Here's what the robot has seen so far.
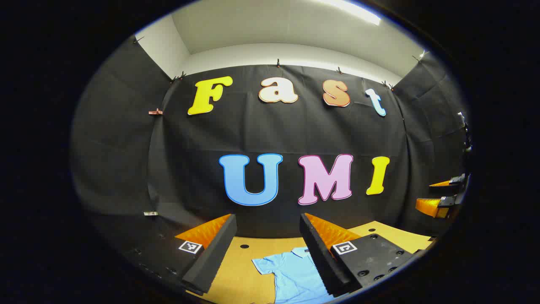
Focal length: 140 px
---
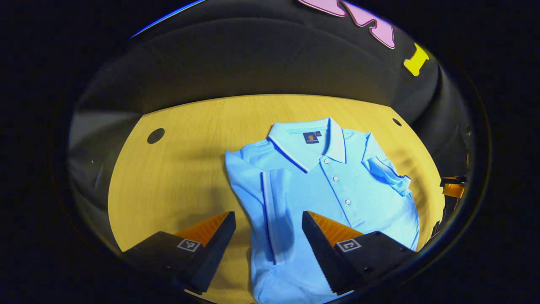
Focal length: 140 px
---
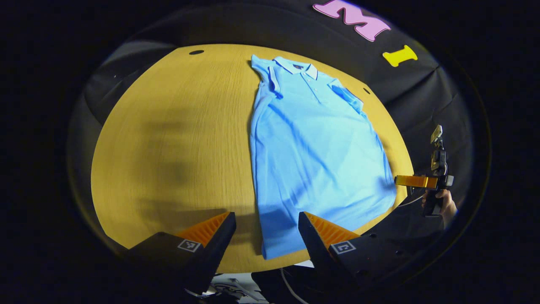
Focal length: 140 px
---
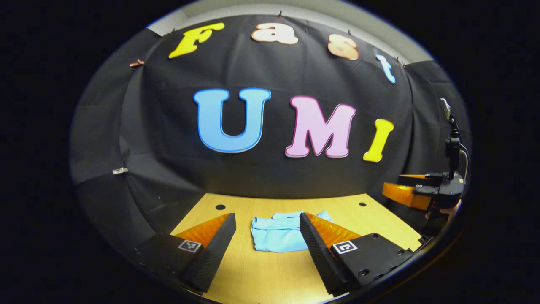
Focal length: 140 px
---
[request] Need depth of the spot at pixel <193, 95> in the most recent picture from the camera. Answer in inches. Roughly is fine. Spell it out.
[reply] eighteen inches
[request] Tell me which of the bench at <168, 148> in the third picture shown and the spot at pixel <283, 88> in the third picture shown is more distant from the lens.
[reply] the spot at pixel <283, 88> in the third picture shown
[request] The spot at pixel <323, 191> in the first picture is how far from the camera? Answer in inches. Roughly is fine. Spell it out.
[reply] twenty-eight inches
